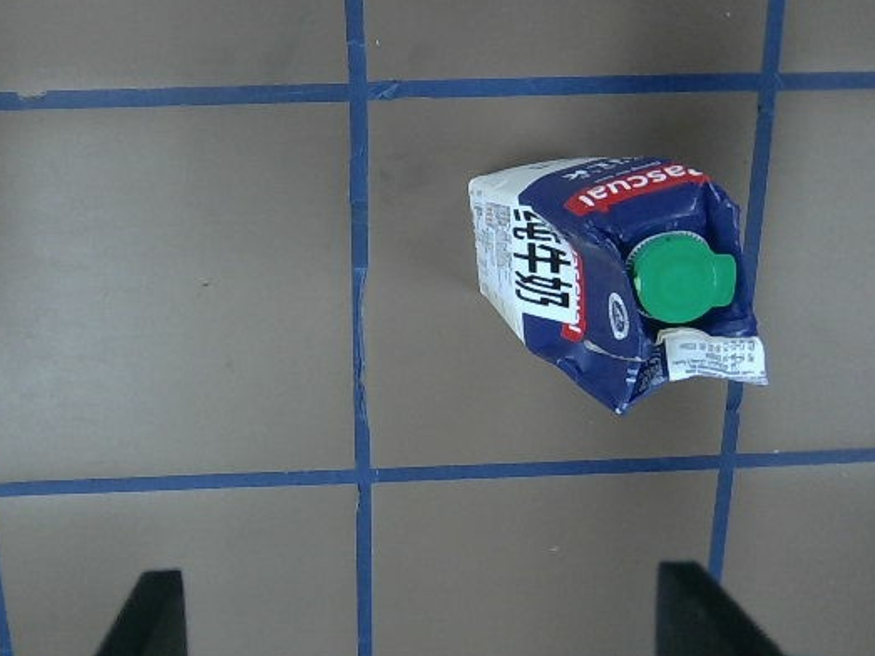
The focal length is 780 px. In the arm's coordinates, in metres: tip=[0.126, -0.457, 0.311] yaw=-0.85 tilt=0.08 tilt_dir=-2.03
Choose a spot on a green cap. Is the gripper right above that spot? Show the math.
Green cap: at (683, 278)
Where the gripper would land: (361, 299)
Error right in the image ≈ 0.109 m
Error up in the image ≈ 0.041 m
Image right, in the arm's axes = (cos(yaw), sin(yaw)) = (cos(-0.85), sin(-0.85)) = (0.660, -0.751)
Image up, in the arm's axes = (-sin(yaw), cos(yaw)) = (0.751, 0.660)
Move = error right * image right + error up * image up = 0.109 * (0.660, -0.751) + 0.041 * (0.751, 0.660) = (0.103, -0.055) m
Goal = tip + move = (0.126, -0.457) + (0.103, -0.055) = (0.229, -0.512) m
Distance to move = sqrt(0.103^2 + (-0.055)^2) = 0.117 m
Lined up (within 0.02 m)? 0.117 >= 0.02, so no
